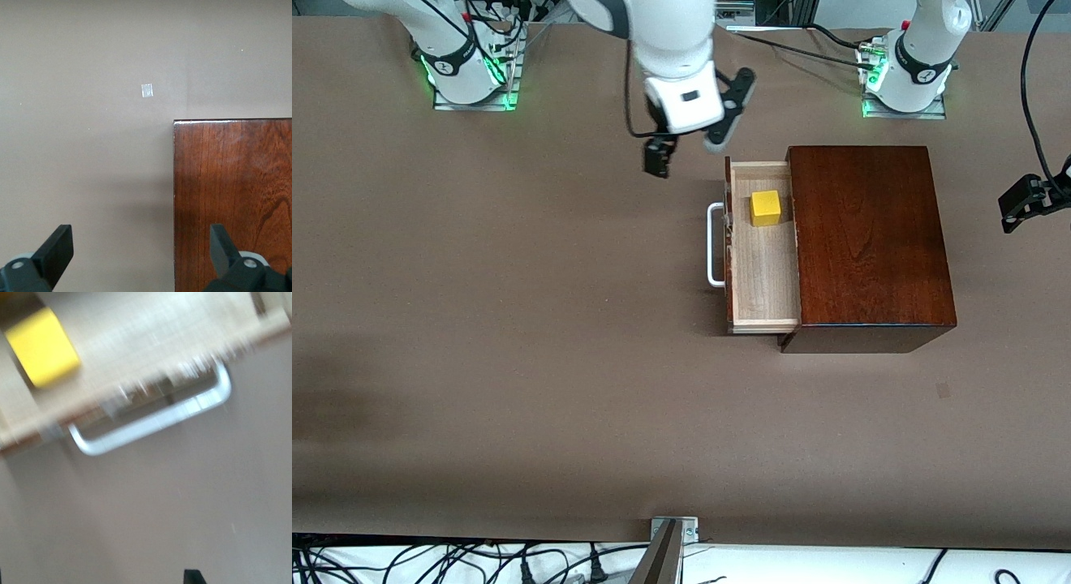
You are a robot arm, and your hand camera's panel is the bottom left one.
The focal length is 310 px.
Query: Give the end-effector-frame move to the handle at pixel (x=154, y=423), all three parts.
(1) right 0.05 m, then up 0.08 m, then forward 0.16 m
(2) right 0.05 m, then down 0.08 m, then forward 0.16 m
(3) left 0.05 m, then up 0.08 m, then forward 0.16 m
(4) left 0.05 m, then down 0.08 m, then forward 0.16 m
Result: 1
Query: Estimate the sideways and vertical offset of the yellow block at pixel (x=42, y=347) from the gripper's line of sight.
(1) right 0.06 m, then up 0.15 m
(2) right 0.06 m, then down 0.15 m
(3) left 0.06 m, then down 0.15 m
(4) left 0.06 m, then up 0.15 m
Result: 4
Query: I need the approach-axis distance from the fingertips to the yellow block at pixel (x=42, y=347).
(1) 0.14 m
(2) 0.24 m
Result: 1
